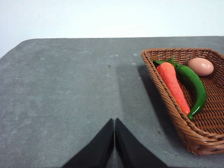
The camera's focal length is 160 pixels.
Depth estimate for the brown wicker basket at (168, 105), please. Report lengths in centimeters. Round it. 23 centimeters
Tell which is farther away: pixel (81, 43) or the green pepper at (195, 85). Pixel (81, 43)
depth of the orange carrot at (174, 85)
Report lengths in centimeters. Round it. 31 centimeters
